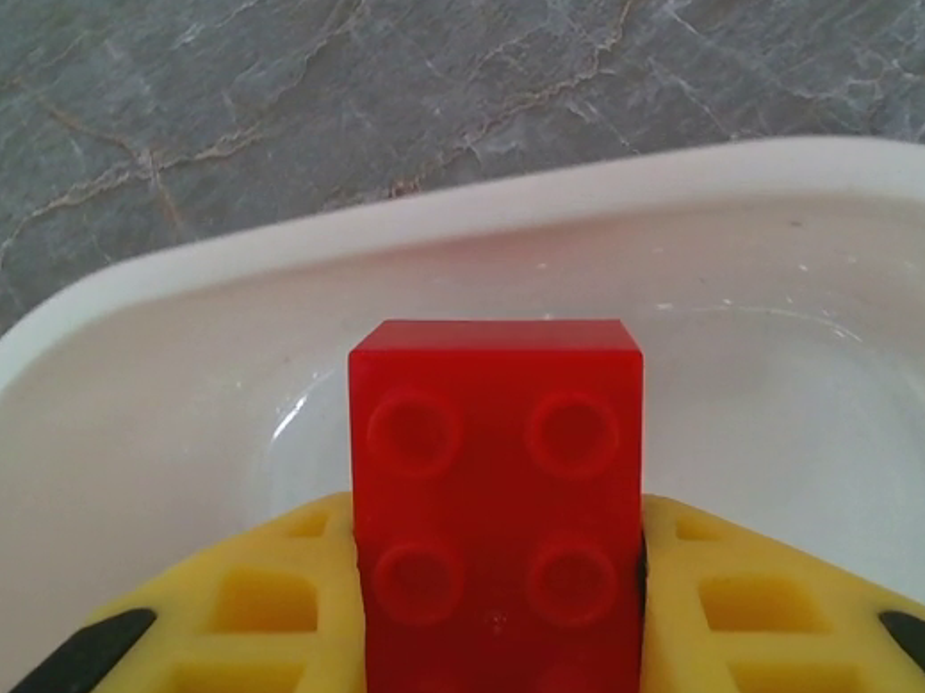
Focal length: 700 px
Q: Would the white bin at [97, 367] need to move right or left in this photo to end up aligned with the gripper?
A) right
B) left
A: A
Q: Which direction, right or left, gets the red brick at [496, 456] over to the white bin at [97, 367]?
A) left
B) right
A: A
Q: Which vertical direction in image space increases the gripper's clearance from the white bin at [97, 367]?
A) up
B) down
A: B
